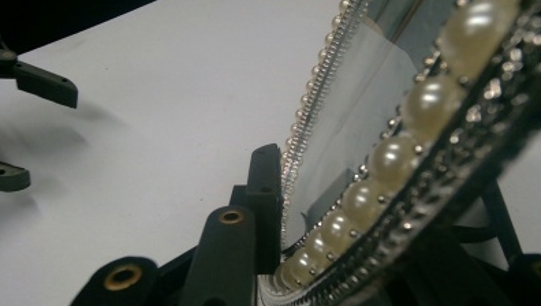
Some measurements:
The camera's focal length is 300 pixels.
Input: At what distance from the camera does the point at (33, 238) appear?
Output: 17.6 centimetres
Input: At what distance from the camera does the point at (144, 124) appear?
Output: 24.0 centimetres
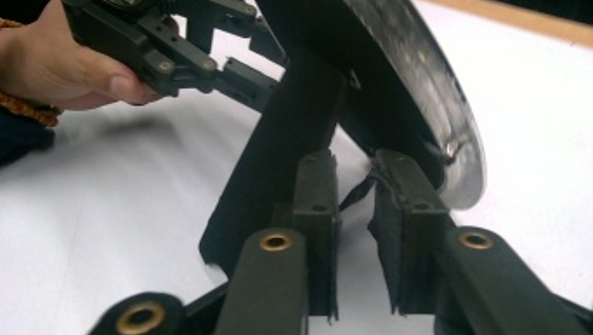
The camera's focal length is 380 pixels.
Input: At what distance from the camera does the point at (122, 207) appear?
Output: 24.7 centimetres
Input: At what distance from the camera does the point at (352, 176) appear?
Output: 24.3 centimetres
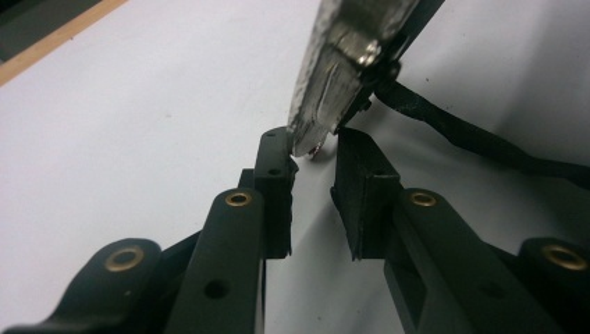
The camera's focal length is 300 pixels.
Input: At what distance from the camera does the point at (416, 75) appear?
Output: 16.3 centimetres
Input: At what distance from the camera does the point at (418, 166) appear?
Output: 13.3 centimetres
